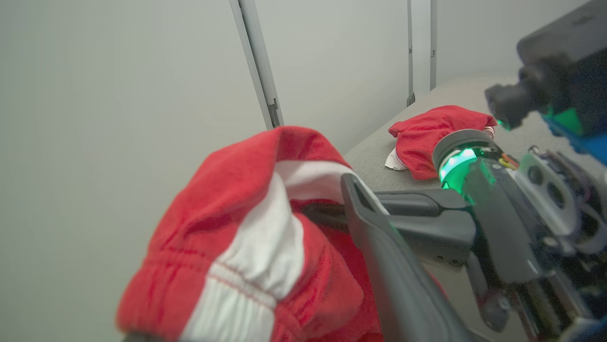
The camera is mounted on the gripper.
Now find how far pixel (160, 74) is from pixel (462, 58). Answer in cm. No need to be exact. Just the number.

138

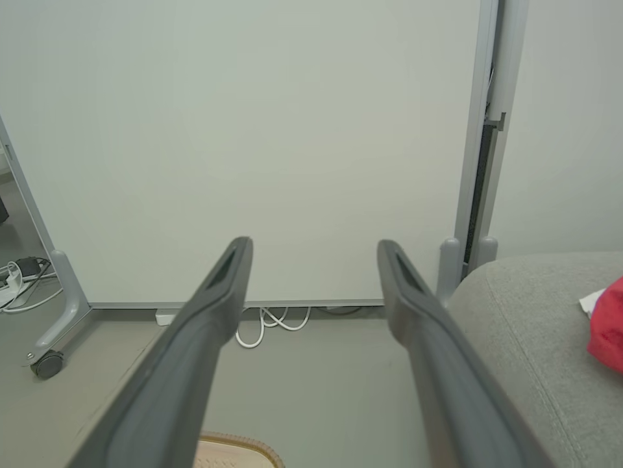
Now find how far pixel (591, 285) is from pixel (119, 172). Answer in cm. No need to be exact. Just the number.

83

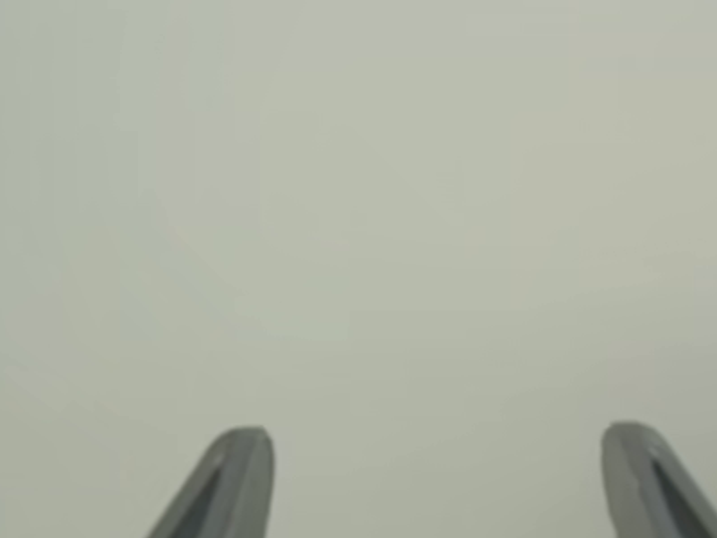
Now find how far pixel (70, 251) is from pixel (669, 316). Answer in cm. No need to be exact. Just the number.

44

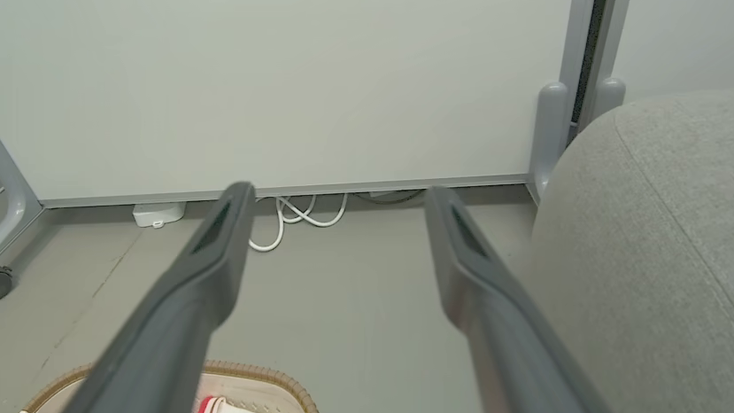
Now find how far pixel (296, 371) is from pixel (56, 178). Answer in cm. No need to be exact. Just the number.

59

